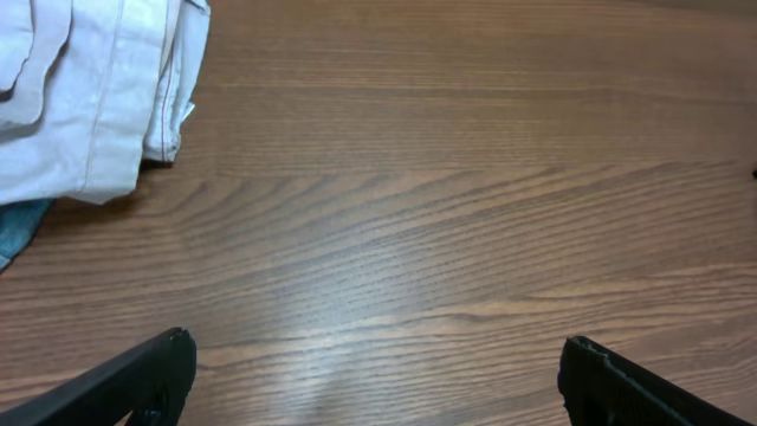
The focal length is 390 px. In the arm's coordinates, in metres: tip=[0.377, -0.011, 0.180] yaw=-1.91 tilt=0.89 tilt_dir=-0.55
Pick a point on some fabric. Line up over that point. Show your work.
Fabric: at (21, 214)
Going straight down, the gripper lands at: (309, 367)
Error right in the picture ~ -0.187 m
Error up in the picture ~ 0.086 m
Picture right, in the arm's axes = (cos(yaw), sin(yaw)) = (cos(-1.91), sin(-1.91)) = (-0.333, -0.943)
Picture up, in the arm's axes = (-sin(yaw), cos(yaw)) = (0.943, -0.333)
Move = error right * picture right + error up * picture up = -0.187 * (-0.333, -0.943) + 0.086 * (0.943, -0.333) = (0.143, 0.148) m
Target = tip + move = (0.377, -0.011) + (0.143, 0.148) = (0.520, 0.137) m
Length of the move = sqrt(0.143**2 + 0.148**2) = 0.206 m
Lined up to begin with (within 0.02 m)? 0.206 >= 0.02, so no
